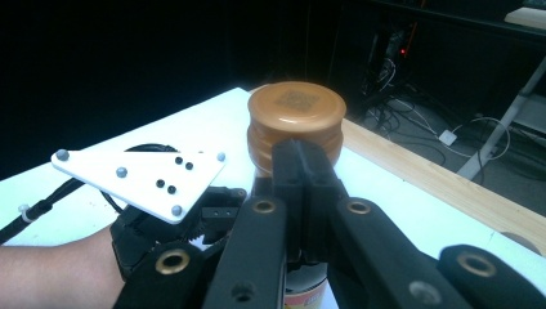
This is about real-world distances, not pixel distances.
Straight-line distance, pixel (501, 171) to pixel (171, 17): 65.2 in.
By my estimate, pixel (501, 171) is 55.3 in from the camera.
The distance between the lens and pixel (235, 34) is 43.8 in.
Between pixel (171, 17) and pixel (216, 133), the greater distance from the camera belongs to pixel (171, 17).
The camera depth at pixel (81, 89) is 32.0 in.
